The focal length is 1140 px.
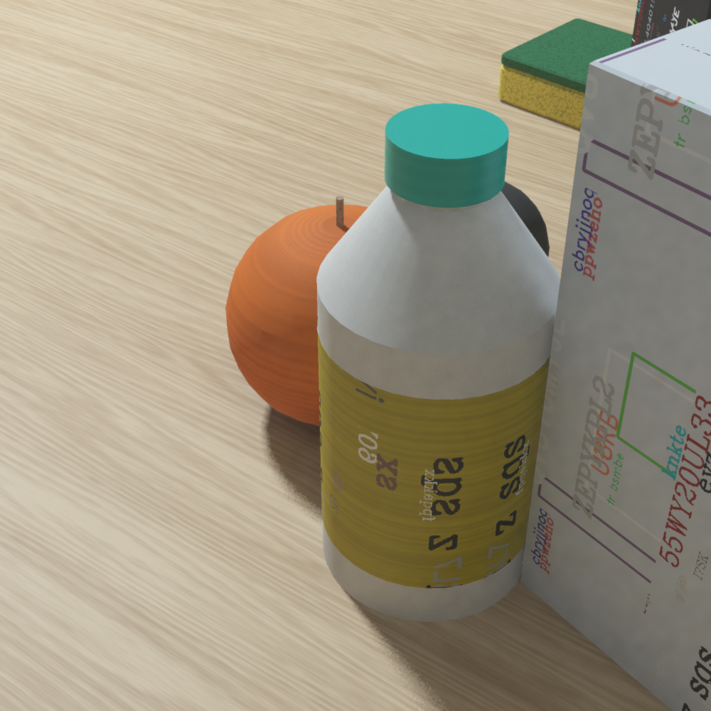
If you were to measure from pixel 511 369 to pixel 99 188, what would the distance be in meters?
0.316

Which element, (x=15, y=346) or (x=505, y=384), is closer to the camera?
(x=505, y=384)

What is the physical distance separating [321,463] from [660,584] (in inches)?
3.99

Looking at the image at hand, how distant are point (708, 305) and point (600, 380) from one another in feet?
0.145

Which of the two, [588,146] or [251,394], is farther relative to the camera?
[251,394]

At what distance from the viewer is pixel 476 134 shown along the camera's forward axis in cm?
27.4

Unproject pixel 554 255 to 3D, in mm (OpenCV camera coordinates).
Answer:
(87, -44, 497)

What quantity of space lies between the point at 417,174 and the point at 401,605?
0.134 meters

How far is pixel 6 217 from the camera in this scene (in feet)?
1.714

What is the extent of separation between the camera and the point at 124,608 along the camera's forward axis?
1.118 feet

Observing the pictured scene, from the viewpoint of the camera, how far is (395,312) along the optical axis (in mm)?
278

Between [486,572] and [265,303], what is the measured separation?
110mm

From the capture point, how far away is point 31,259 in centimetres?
49.4

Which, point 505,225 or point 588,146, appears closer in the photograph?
point 588,146

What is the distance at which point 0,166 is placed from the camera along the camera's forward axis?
56.2 cm

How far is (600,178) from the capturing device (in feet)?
0.844

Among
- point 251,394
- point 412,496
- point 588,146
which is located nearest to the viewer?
point 588,146

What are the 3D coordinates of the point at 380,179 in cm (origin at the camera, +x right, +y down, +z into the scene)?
(1.2, -8.5, 55.2)

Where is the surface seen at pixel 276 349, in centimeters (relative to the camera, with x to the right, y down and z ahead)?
(-2.5, -0.2, 36.6)

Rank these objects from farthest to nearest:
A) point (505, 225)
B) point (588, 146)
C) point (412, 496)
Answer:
point (412, 496)
point (505, 225)
point (588, 146)

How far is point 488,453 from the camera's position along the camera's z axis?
300 millimetres

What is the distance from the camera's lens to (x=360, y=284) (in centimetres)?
28.4
